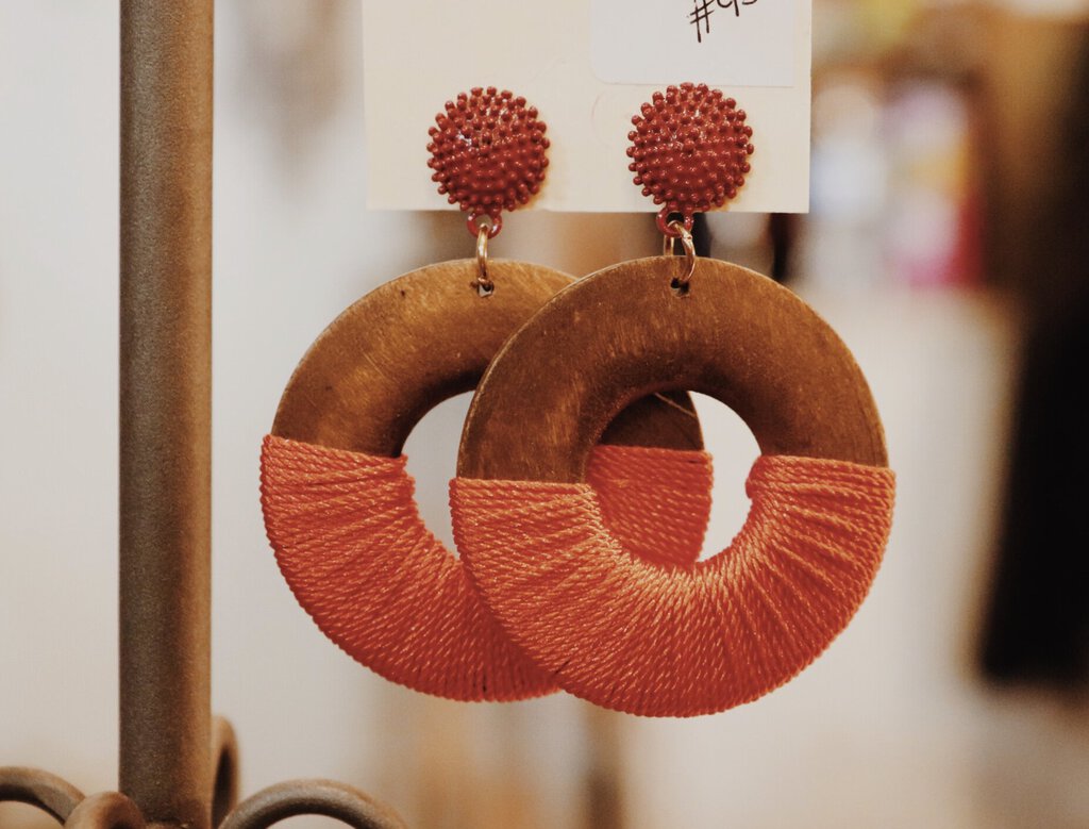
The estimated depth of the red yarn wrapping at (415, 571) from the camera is 17.3 centimeters.
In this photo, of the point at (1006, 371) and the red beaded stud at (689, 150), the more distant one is the point at (1006, 371).
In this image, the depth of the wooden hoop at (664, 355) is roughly 16.3 centimeters.
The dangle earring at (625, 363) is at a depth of 16.3 centimeters.
